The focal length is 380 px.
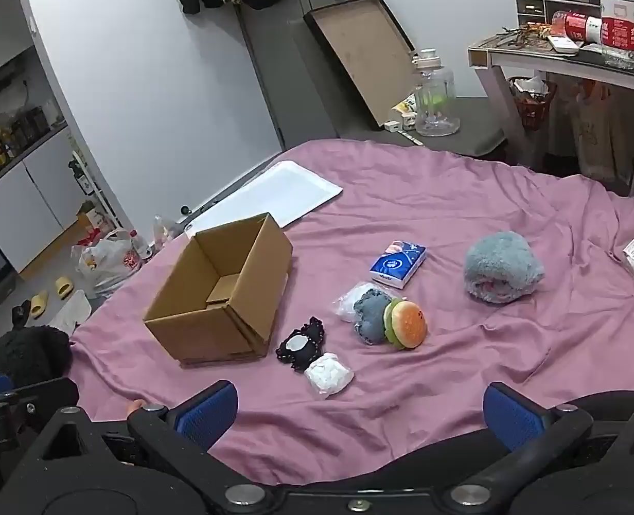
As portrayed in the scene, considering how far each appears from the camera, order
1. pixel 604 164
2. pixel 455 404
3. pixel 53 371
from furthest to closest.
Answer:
1. pixel 604 164
2. pixel 53 371
3. pixel 455 404

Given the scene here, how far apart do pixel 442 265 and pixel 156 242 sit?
4.722 feet

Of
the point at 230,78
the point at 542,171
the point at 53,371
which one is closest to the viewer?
the point at 53,371

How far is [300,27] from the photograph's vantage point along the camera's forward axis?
0.951m

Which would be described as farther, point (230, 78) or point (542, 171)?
point (230, 78)

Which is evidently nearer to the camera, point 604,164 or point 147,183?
point 604,164

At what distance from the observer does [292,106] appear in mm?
1810

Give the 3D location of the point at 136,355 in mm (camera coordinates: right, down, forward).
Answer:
(-309, 157, 585)

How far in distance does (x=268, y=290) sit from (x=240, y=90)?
159.8 cm

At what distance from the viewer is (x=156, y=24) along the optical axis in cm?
138.1

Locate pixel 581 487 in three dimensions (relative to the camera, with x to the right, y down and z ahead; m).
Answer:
(0.043, 0.037, 0.043)

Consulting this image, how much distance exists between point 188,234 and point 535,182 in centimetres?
70.9

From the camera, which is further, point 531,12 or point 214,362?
point 531,12

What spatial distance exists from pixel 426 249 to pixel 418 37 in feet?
3.191

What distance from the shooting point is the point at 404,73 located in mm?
1126

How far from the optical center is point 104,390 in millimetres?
550

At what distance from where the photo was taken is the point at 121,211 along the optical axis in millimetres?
1602

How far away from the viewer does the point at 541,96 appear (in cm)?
82.1

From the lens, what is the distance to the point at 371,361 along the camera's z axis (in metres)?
0.424

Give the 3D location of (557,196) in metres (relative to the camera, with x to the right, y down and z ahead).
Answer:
(0.399, -0.112, 0.550)

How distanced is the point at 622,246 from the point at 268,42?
1.703 meters

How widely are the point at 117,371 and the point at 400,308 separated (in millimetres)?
474

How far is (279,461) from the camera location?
36.7cm
